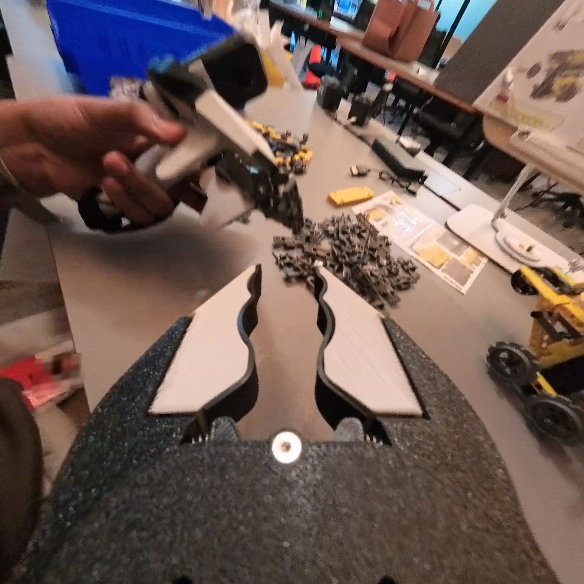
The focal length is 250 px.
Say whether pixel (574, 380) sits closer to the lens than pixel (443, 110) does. Yes.
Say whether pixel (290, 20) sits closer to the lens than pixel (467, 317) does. No.
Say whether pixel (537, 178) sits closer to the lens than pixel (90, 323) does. No.
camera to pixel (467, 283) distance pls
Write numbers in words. Thirty-three centimetres.
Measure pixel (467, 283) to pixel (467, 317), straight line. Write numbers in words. Seven centimetres.
